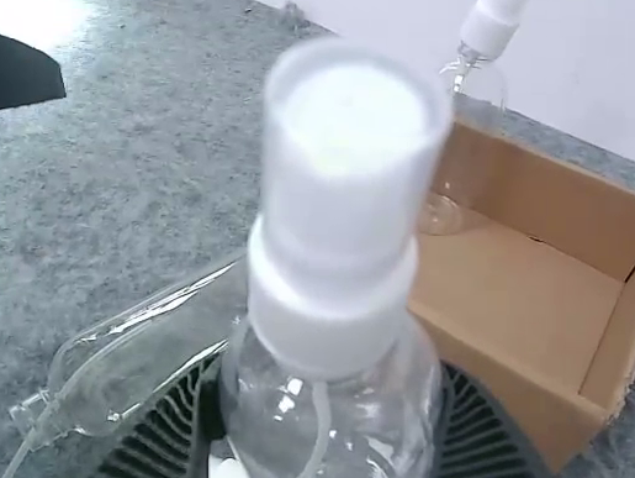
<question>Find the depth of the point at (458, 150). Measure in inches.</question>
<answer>It's roughly 11.9 inches from the lens.</answer>
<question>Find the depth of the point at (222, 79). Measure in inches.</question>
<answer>It's roughly 17.5 inches from the lens.</answer>
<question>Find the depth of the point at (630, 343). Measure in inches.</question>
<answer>It's roughly 8.6 inches from the lens.</answer>
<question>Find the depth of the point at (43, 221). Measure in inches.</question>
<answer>It's roughly 11.8 inches from the lens.</answer>
